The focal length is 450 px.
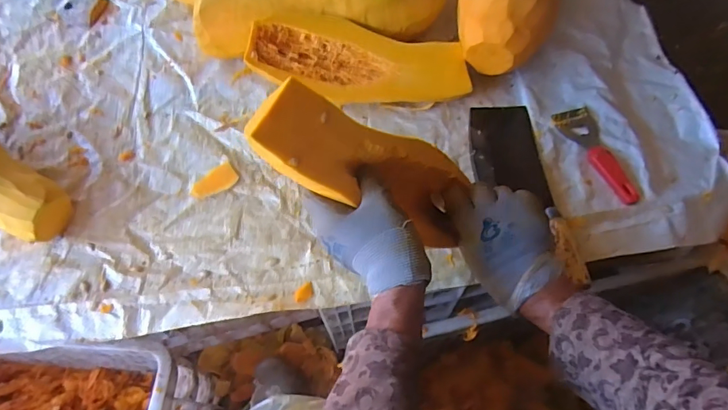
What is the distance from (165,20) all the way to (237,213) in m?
0.382

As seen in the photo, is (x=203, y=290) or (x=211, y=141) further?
(x=211, y=141)

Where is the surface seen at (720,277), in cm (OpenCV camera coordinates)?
(48.7, 9.9, 61.8)

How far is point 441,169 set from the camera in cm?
49.7

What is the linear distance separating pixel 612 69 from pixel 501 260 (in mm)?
469

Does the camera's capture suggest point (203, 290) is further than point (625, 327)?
Yes

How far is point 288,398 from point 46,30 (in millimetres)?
695

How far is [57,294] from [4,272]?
91 millimetres

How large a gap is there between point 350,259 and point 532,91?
1.414 ft

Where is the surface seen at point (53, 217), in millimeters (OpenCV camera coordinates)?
(-370, 14, 541)

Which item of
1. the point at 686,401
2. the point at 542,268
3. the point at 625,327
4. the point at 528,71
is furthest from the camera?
the point at 528,71

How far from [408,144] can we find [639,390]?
286mm

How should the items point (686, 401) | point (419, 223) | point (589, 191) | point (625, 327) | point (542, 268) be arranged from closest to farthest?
point (686, 401)
point (625, 327)
point (542, 268)
point (419, 223)
point (589, 191)

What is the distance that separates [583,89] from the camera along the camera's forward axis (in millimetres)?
665

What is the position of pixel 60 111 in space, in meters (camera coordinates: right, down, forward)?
(-0.439, -0.136, 0.659)

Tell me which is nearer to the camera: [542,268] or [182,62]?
[542,268]

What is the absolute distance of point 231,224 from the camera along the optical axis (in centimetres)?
56.3

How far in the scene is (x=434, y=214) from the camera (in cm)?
49.9

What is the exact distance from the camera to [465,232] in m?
0.460

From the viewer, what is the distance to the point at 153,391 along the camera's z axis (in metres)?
0.553

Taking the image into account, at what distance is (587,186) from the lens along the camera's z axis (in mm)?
589

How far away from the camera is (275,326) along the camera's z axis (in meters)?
0.832

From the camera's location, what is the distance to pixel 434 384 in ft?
2.356
